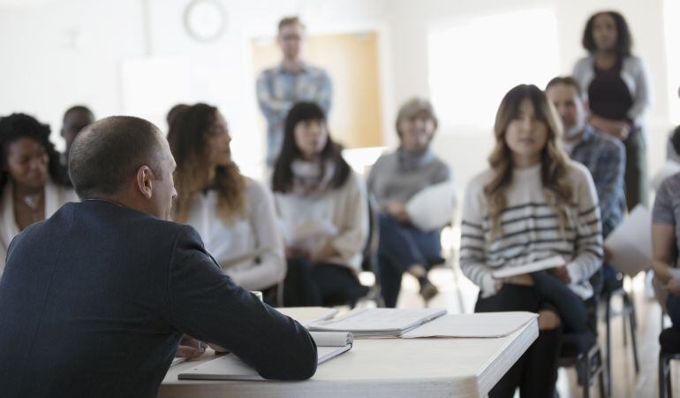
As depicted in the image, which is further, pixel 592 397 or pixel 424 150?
pixel 424 150

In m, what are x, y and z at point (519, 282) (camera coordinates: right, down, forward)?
(0.52, 0.24, 2.86)

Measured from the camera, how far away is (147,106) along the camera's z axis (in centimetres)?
880

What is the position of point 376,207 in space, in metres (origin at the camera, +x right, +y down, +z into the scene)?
(0.18, 0.04, 4.73)

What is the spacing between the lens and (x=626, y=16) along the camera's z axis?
8.16 metres

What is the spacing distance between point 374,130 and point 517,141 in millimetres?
6530

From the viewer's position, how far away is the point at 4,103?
8305 millimetres

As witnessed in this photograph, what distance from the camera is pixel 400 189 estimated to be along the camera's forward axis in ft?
16.4

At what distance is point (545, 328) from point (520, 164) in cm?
64

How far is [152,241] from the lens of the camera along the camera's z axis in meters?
1.49

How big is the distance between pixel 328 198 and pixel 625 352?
1.55 m

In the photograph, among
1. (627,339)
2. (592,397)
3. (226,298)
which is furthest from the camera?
(627,339)

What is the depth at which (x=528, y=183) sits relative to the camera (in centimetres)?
312

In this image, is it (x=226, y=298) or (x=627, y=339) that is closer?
(x=226, y=298)

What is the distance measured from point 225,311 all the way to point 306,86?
470cm

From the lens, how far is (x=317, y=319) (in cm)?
207

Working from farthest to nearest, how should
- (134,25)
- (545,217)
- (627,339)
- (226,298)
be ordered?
(134,25)
(627,339)
(545,217)
(226,298)

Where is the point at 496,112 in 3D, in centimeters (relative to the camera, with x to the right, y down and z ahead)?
(50, -28, 315)

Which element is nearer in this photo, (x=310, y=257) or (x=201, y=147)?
(x=201, y=147)

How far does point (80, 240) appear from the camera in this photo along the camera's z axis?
152 cm

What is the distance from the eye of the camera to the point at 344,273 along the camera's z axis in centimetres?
405

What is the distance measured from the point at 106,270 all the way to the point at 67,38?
24.8ft

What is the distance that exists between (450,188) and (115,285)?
3.43 m
